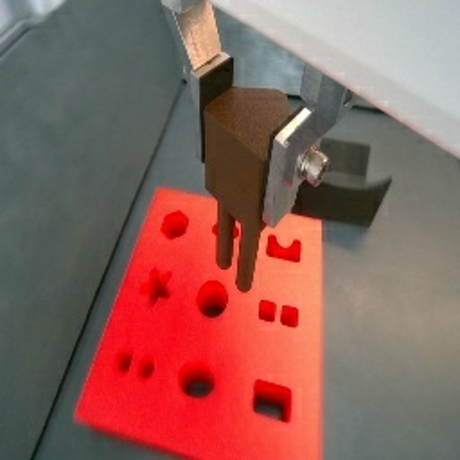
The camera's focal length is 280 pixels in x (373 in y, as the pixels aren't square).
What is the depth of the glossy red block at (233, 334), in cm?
29.7
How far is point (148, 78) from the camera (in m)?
0.50
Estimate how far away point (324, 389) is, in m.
0.32
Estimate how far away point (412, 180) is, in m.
0.47
